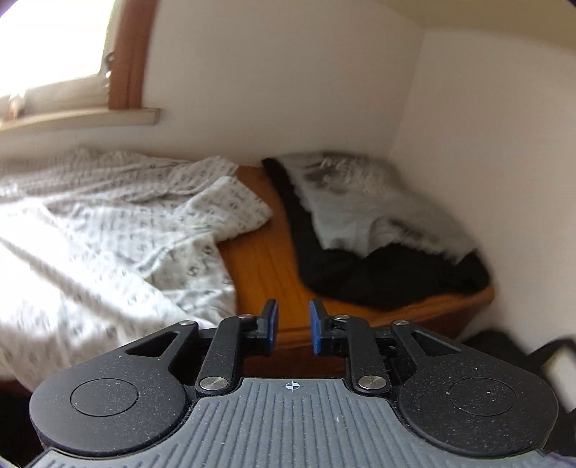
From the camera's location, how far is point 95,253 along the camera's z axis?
0.234m

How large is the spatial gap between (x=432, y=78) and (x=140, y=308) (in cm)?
67.2

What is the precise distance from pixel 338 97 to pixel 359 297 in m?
0.446

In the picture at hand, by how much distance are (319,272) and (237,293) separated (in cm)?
8.7

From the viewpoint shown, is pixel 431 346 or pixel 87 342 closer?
pixel 431 346

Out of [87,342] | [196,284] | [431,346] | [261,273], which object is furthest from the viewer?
[261,273]

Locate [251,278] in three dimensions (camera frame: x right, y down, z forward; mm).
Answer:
(-45, 40, 282)

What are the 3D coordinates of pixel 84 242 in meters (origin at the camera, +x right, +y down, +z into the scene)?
(-0.242, 0.002, 0.244)

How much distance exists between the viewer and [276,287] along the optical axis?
27.7cm

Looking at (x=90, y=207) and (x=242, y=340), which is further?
(x=90, y=207)

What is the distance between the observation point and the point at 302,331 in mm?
241

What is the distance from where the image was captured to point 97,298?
0.190 m

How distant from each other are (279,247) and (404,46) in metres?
0.563

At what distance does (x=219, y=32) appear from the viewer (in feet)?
1.213

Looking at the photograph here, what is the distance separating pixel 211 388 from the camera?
53 mm

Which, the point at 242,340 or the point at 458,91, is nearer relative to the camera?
the point at 242,340

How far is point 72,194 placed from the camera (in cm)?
30.9

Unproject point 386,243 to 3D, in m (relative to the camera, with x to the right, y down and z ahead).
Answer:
(0.112, 0.004, 0.317)

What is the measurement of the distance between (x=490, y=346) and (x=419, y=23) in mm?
705

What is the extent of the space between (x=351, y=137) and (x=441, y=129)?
0.690 ft

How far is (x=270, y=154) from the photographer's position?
551mm

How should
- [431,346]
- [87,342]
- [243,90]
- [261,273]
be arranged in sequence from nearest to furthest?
[431,346]
[87,342]
[261,273]
[243,90]

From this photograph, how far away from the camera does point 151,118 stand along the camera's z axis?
0.408 metres
